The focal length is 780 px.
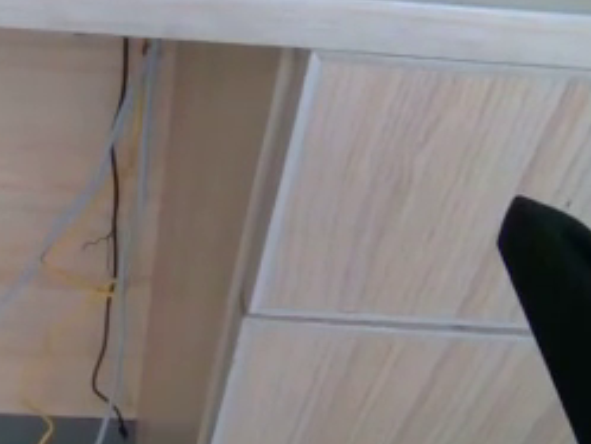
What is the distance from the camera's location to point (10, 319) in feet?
3.268

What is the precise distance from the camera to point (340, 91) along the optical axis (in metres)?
0.260

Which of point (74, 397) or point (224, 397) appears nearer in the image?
point (224, 397)

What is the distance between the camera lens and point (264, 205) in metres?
0.299

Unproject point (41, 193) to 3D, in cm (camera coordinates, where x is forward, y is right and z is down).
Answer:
(86.1, -28.9, -3.3)

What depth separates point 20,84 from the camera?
0.769 meters

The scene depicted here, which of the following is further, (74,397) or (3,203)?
(74,397)

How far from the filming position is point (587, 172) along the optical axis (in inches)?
11.78

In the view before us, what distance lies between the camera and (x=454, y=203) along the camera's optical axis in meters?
0.301

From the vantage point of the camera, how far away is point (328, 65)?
25.4 cm

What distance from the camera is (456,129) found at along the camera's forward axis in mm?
278

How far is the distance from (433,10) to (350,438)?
23.2 centimetres

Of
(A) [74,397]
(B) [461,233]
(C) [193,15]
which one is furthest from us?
(A) [74,397]

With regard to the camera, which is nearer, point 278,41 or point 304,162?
point 278,41

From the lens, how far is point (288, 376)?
36.2cm

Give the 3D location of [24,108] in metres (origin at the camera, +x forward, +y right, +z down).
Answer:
(0.786, -0.281, -0.120)

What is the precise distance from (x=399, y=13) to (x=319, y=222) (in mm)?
85

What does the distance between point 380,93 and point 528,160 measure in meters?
0.063

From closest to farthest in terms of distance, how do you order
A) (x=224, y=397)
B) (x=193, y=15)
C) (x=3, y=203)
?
1. (x=193, y=15)
2. (x=224, y=397)
3. (x=3, y=203)

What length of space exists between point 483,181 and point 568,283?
0.177 m

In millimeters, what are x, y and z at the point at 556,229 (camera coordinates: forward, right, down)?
(131, 40, 1)

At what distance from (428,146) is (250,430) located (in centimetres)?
18.2

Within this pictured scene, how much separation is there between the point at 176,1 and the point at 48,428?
3.296 feet
